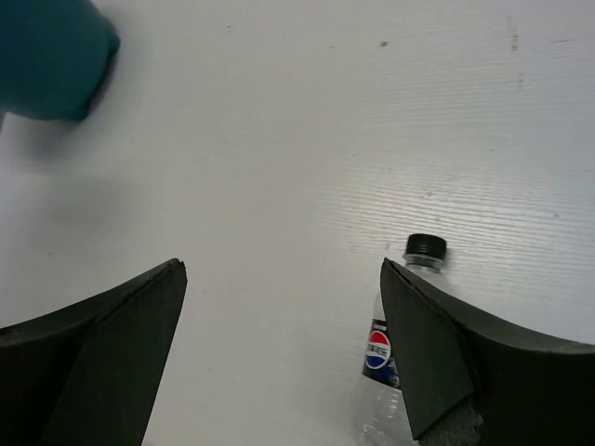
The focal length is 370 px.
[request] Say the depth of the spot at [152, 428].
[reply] 393 millimeters
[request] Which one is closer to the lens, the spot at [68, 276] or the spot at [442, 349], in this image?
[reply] the spot at [442, 349]
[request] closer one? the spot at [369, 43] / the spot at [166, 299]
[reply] the spot at [166, 299]
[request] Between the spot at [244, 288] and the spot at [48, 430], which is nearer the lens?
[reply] the spot at [48, 430]
